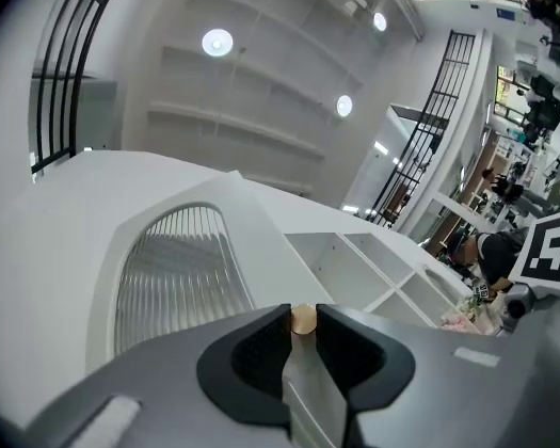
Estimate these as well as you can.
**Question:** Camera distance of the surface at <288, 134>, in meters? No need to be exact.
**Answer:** 4.3 metres

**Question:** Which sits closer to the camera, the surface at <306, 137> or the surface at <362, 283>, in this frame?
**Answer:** the surface at <362, 283>

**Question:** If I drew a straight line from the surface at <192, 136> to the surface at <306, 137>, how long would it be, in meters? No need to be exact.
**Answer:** 3.1 metres

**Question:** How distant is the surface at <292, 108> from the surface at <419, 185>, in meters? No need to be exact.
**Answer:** 3.7 metres

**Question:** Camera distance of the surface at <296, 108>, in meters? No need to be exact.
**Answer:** 3.8 metres

